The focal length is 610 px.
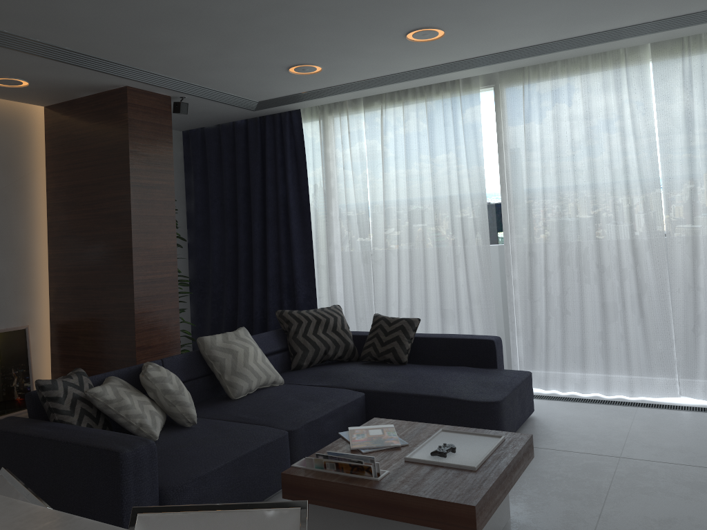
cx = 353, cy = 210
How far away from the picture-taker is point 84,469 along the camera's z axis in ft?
7.87

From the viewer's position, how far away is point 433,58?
4.45 meters

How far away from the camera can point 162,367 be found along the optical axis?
327cm

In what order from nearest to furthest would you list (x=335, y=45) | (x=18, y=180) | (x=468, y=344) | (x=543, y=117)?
1. (x=335, y=45)
2. (x=468, y=344)
3. (x=543, y=117)
4. (x=18, y=180)

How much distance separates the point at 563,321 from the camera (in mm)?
4652

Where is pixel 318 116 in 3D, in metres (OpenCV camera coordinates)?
(-0.34, -0.92, 5.92)

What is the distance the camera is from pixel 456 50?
4.28 m

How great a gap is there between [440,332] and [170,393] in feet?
8.75

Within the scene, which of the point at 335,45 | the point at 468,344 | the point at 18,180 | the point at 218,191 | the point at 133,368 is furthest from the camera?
the point at 218,191

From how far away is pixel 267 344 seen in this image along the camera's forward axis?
4.50 metres

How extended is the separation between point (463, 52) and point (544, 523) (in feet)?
9.93

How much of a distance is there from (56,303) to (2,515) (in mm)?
4362

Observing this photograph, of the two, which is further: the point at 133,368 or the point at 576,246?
the point at 576,246

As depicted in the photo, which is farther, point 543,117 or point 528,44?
point 543,117

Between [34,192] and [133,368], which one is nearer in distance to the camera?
[133,368]

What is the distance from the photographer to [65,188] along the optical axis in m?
5.08

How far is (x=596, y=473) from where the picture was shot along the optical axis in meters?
3.11

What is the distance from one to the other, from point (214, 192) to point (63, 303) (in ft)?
6.24

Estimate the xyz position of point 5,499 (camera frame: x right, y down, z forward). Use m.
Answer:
(-0.70, 0.58, 1.22)

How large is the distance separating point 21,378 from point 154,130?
2.30 metres

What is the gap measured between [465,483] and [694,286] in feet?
9.24

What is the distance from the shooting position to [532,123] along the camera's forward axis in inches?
190

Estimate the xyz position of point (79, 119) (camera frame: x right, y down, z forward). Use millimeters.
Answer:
(-2249, -747, 5011)
